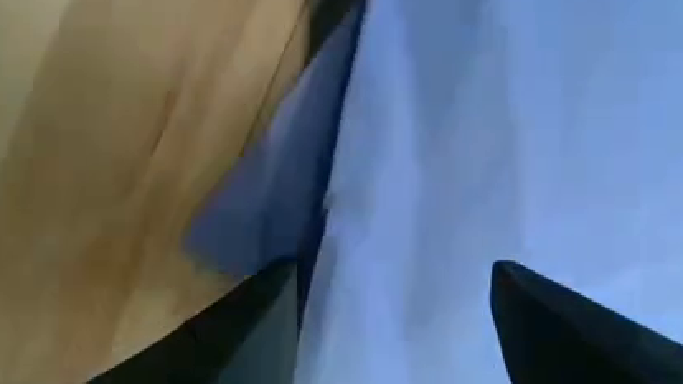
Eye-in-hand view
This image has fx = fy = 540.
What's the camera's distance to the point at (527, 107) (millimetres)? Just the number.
136

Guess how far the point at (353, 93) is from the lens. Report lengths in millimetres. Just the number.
114

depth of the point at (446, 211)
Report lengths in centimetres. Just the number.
12.9

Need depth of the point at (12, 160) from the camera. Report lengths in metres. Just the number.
0.089

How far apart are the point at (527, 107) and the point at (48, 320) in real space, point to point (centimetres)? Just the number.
11.6

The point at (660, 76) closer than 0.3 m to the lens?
yes

